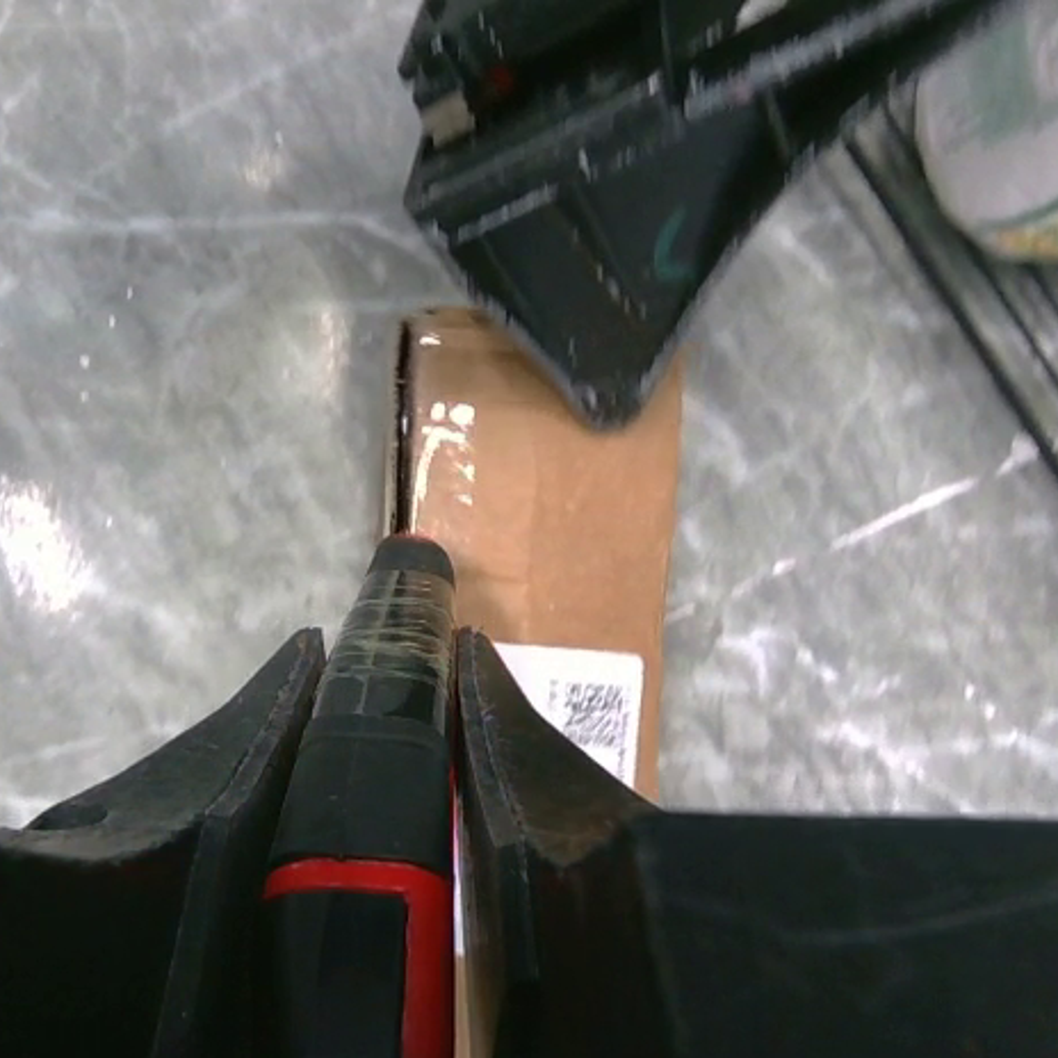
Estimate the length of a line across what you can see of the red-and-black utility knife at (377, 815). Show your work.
Actual span: about 1.8 cm
Edge pixels: (281, 815), (450, 815)
Span in the image = 450 - 281 = 169 px
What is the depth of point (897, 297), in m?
0.321
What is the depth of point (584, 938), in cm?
4.5
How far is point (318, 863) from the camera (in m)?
0.088
